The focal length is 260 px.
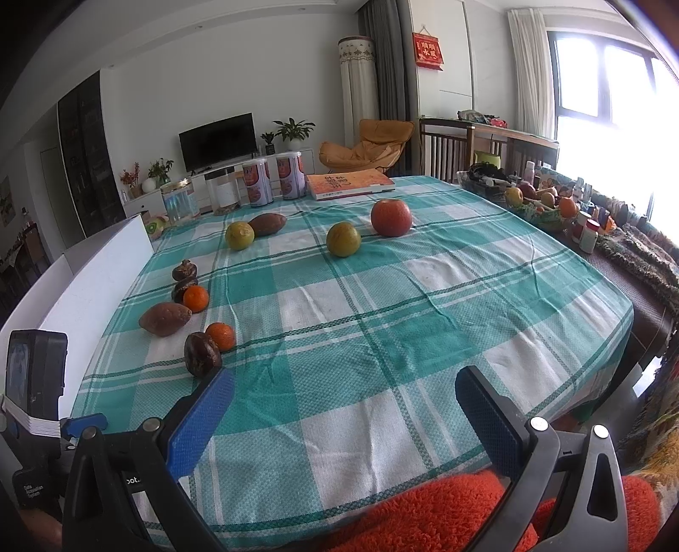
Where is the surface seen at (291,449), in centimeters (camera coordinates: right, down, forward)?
(-3.8, 11.4, 16.3)

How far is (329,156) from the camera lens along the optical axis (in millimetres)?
1912

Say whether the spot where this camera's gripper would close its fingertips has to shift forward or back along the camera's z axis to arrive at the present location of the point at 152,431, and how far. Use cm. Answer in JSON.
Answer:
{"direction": "back", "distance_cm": 7.2}

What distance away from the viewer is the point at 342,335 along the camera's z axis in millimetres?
255

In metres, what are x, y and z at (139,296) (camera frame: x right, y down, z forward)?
(-0.344, 0.008, 0.342)

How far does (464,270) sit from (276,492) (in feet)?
1.075

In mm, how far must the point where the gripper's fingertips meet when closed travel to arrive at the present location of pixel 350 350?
110

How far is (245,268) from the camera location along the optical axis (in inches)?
14.65

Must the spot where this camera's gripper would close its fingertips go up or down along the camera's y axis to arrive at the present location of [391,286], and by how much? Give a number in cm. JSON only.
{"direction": "up", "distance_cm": 4.3}

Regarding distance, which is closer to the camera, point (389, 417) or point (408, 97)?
point (389, 417)

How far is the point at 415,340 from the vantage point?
0.240 m

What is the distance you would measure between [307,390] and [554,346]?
0.255m

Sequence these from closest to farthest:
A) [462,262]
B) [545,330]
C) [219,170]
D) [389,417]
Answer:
[389,417], [545,330], [462,262], [219,170]

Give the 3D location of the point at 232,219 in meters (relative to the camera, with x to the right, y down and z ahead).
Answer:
(-0.263, -0.172, 0.561)

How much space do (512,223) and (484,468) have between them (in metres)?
0.478

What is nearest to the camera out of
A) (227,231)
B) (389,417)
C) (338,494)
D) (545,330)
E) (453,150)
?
(338,494)

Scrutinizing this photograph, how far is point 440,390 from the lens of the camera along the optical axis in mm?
194

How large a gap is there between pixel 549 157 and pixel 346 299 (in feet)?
10.505

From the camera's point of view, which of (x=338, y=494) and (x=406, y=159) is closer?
(x=338, y=494)

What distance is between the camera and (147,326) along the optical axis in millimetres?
253

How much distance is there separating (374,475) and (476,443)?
7.8 cm

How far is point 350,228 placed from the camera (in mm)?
355

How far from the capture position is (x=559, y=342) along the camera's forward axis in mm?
208

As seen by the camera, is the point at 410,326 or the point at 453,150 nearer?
the point at 410,326

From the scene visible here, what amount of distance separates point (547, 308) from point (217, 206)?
28.42 inches

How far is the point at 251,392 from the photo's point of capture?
205mm

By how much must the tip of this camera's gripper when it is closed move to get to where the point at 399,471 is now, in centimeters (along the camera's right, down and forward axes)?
(3.7, 8.6, 1.6)
